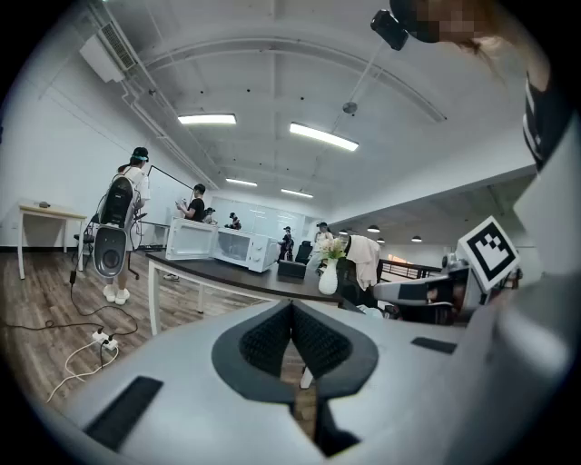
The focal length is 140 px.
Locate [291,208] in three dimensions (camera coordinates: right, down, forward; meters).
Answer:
(0.064, -1.088, 6.025)

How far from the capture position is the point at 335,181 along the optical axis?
5443 mm

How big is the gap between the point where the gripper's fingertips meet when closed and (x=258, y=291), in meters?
0.638

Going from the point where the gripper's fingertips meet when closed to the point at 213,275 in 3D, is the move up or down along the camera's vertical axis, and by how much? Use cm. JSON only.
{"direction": "down", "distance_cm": 17.3}

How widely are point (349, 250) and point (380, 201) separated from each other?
293.6cm

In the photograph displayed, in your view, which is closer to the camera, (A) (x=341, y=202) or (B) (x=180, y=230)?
(B) (x=180, y=230)

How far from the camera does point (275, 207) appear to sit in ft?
19.583

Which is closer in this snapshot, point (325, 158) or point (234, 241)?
point (234, 241)

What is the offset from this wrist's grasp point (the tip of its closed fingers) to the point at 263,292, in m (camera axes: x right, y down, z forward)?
(-0.146, 0.258, 0.560)

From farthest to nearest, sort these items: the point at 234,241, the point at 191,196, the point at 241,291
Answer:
1. the point at 191,196
2. the point at 234,241
3. the point at 241,291

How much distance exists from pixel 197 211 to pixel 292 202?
436.3 centimetres

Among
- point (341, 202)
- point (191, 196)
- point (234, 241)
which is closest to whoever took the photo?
point (234, 241)

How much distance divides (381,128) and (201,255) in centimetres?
391.0

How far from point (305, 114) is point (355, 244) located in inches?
124.35

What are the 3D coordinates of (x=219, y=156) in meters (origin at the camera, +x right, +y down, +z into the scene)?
(-2.942, -3.158, 4.880)

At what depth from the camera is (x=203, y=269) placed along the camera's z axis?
69.9 centimetres

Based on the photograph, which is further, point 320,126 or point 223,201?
point 223,201

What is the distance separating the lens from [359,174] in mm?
4097

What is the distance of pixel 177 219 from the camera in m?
0.660

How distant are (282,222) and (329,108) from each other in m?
4.470

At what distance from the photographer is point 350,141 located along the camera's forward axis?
2018 mm

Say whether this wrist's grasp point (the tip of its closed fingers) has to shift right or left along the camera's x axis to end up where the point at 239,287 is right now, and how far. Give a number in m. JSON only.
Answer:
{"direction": "left", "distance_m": 0.275}

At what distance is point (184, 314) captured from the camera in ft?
3.883

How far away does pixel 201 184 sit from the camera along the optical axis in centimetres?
239.0

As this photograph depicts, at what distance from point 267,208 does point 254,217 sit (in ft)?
2.255

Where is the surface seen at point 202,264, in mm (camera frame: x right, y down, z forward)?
(-553, 202, 772)

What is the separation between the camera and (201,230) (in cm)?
85.8
